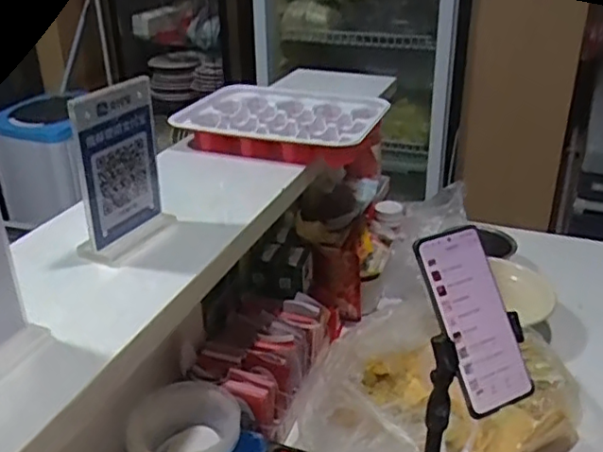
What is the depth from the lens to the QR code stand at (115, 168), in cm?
60.6
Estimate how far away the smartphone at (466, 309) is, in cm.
55.9
